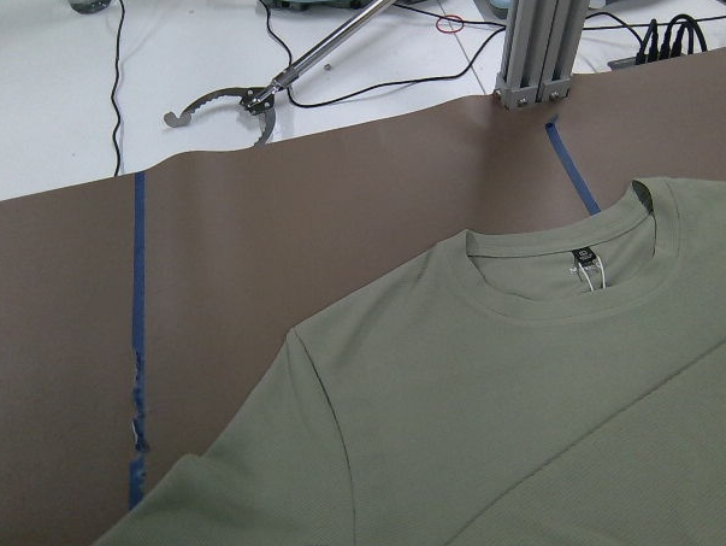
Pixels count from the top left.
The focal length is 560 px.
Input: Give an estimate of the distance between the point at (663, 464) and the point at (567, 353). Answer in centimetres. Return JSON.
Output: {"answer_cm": 9.4}
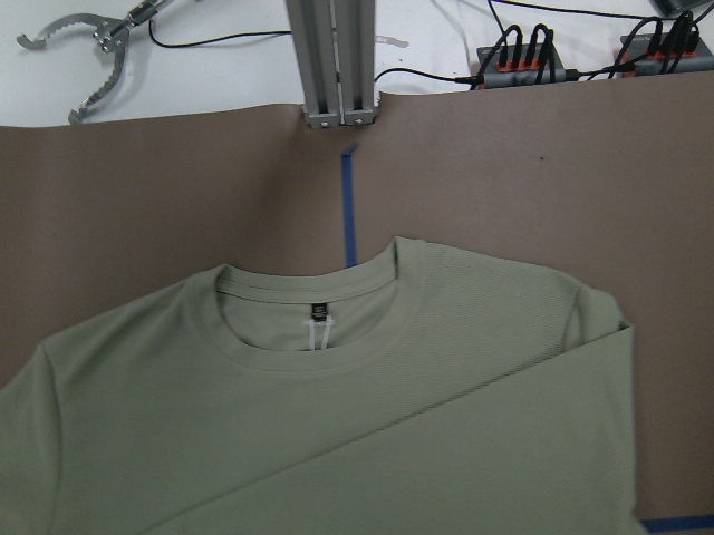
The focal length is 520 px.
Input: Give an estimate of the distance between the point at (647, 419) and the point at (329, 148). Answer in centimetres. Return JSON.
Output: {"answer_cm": 36.6}
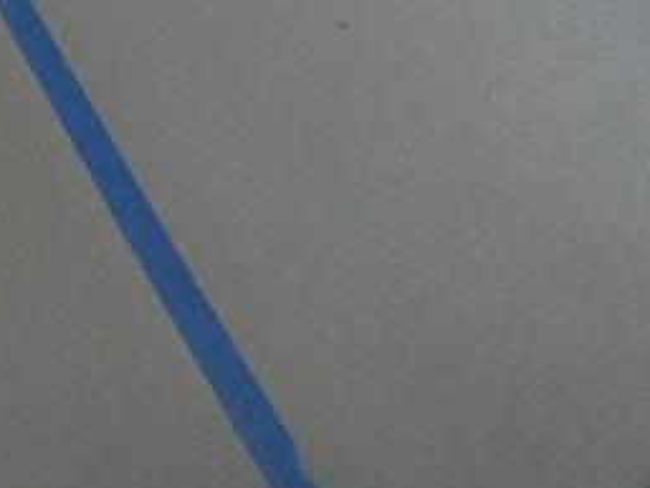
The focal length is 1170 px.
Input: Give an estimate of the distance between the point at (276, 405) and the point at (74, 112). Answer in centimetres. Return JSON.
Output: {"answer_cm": 12.0}
